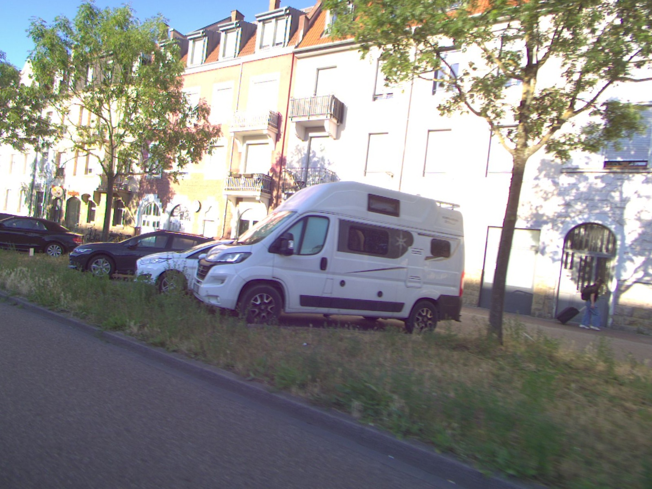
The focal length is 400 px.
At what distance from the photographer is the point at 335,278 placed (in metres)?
7.23

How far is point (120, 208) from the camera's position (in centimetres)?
2828

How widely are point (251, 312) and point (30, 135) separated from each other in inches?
807

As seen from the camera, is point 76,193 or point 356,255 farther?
point 76,193

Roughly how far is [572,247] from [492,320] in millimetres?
9005

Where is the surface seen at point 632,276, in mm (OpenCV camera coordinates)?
(9845, 1012, 13375)

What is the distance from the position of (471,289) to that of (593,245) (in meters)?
4.19

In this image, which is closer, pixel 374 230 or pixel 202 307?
pixel 202 307

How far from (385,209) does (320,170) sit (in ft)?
40.3

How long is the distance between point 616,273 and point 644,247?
1.07 meters

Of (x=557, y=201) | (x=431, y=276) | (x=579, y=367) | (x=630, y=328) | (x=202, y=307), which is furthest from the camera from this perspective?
(x=557, y=201)

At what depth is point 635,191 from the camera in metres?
13.5

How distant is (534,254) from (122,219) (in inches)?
997

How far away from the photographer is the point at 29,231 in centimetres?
1411

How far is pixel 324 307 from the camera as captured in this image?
7162mm

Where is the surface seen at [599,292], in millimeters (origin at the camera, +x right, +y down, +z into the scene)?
(9072, 1546, 13773)

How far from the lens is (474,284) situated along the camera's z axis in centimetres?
1563

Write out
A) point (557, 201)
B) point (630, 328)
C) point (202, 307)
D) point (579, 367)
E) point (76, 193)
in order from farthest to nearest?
point (76, 193) > point (557, 201) > point (630, 328) > point (579, 367) > point (202, 307)

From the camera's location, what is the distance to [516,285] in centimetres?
1516

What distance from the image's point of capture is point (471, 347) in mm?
6745

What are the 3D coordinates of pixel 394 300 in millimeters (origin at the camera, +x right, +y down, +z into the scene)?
(1308, 1045, 7786)

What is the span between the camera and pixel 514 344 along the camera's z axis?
724 centimetres

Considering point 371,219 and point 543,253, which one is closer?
point 371,219
